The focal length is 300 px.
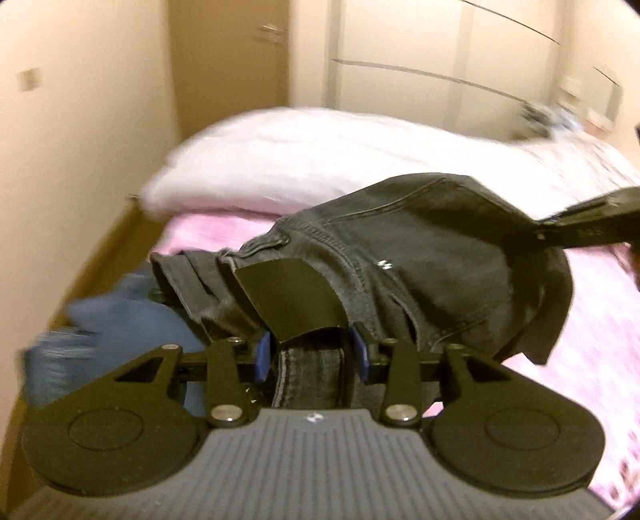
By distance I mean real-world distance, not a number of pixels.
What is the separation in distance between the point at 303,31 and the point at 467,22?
1138mm

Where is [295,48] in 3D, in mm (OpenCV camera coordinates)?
(-136, -1368, 1642)

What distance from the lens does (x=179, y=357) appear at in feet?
0.28

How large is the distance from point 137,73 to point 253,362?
6.709ft

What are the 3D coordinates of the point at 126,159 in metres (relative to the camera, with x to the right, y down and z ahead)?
(-1.145, -0.585, 1.491)

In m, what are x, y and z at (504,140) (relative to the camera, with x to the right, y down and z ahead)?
(1.536, -0.936, 1.963)

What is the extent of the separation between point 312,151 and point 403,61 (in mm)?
1508

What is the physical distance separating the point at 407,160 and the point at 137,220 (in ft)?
5.49

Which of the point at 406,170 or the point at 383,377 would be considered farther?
the point at 406,170

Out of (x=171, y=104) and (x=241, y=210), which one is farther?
(x=171, y=104)

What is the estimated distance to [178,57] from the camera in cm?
162.6

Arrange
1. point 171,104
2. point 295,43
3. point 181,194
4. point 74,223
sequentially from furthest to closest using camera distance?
point 171,104
point 295,43
point 74,223
point 181,194

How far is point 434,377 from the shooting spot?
90 mm

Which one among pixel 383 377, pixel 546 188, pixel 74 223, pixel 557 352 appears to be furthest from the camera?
pixel 74 223

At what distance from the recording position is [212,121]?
2003 millimetres

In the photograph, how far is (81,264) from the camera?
1.19 metres

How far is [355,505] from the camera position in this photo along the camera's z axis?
0.04 metres

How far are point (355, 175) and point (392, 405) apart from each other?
703 mm

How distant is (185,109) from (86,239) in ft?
4.13

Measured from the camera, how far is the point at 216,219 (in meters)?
0.72

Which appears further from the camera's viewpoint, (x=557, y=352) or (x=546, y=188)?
(x=546, y=188)

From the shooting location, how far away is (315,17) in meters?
1.48

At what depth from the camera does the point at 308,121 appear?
879 millimetres
